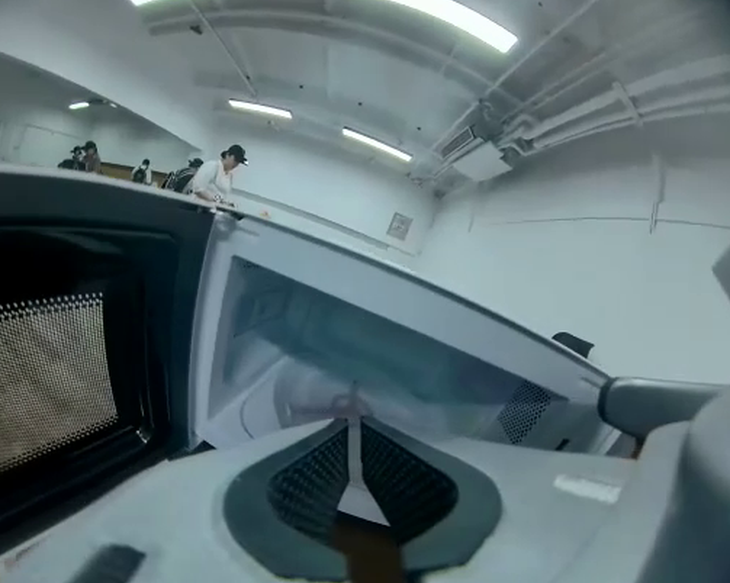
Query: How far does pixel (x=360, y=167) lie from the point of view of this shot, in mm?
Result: approximately 4761mm
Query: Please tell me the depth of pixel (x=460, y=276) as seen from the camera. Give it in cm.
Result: approximately 327.8cm
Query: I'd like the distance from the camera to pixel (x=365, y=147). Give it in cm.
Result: approximately 434.5cm
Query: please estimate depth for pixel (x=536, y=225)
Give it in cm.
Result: approximately 215.1cm
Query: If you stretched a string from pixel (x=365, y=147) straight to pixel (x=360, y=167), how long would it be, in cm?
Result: approximately 49.9cm
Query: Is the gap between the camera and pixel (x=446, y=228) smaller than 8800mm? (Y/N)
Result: Y
